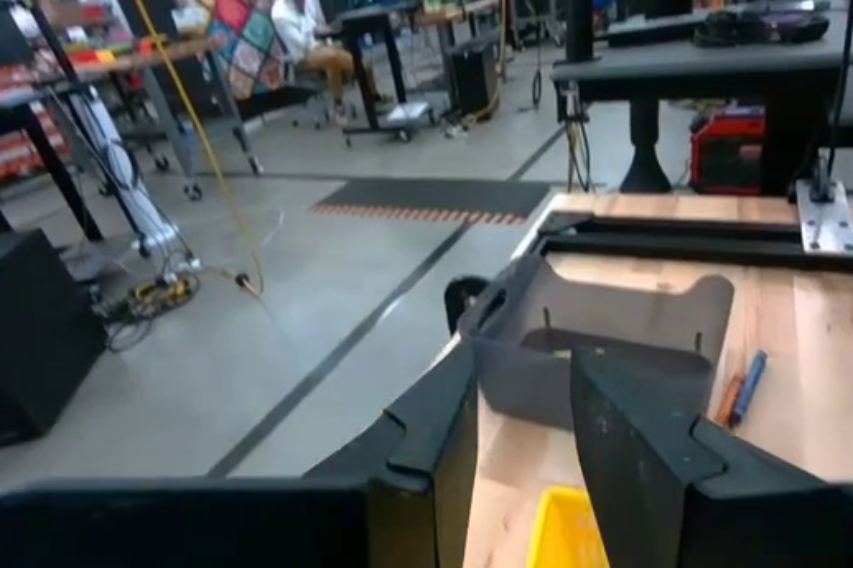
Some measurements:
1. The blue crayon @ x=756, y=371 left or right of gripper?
right
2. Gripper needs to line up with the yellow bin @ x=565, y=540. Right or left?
right
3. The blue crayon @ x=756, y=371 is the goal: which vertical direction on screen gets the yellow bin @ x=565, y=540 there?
up
